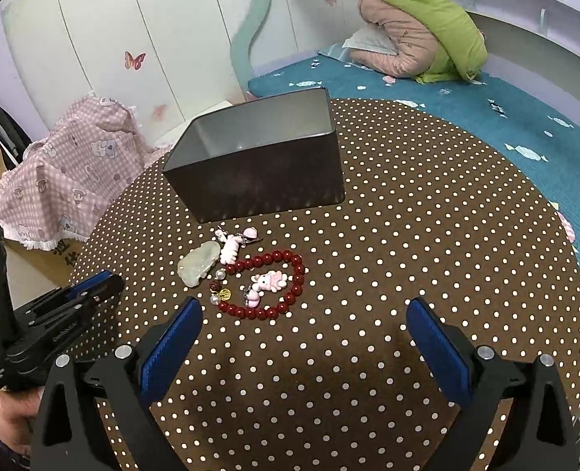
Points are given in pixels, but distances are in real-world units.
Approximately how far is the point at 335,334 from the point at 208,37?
1502 mm

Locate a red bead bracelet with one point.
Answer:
(281, 285)

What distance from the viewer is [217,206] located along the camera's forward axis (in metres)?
0.217

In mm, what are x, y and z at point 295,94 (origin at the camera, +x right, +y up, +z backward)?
(4, 134, -215)

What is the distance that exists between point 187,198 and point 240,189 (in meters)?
0.052

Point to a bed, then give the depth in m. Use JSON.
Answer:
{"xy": [509, 126], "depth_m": 0.611}

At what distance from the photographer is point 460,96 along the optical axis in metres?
0.783

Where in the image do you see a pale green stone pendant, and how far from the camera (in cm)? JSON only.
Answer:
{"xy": [199, 267], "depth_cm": 19.5}

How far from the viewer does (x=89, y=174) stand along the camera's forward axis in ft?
2.243

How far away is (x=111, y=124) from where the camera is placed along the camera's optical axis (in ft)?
2.695

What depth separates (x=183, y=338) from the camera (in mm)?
91

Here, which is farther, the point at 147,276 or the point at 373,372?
the point at 147,276

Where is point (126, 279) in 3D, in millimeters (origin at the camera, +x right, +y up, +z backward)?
(-171, -46, -221)

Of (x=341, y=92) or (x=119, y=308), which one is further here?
(x=341, y=92)

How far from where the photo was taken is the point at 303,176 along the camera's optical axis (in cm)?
18.8

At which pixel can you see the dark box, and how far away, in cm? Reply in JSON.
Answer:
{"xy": [259, 158], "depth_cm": 17.5}

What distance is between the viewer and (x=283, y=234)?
0.205 m

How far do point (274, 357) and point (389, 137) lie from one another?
0.796 feet

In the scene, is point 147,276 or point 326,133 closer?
point 326,133

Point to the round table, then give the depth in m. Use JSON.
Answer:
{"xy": [386, 208], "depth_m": 0.195}

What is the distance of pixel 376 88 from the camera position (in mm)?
927

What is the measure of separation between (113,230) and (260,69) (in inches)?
54.55
